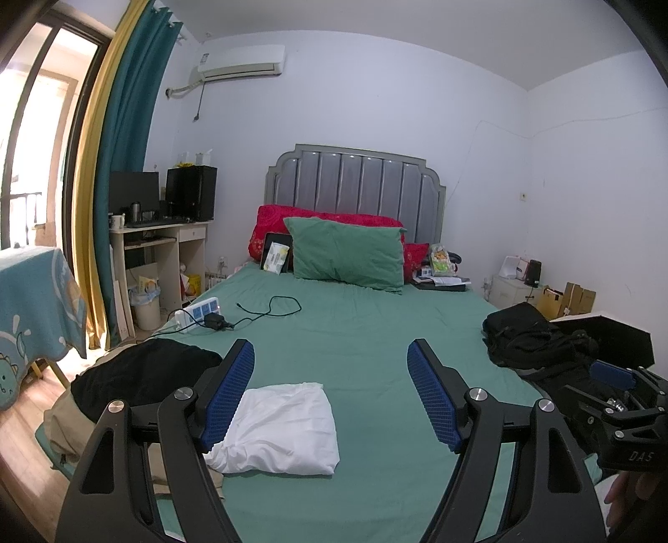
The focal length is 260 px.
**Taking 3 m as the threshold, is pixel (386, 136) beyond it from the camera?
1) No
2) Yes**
1

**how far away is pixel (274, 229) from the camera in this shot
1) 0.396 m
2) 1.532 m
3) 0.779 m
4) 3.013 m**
2

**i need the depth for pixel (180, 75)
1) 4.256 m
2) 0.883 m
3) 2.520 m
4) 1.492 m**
4

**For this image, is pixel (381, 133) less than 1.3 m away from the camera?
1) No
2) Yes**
1

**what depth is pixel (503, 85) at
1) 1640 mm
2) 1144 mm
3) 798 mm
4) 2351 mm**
1

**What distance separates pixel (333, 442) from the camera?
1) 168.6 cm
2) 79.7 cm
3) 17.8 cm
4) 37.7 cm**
4

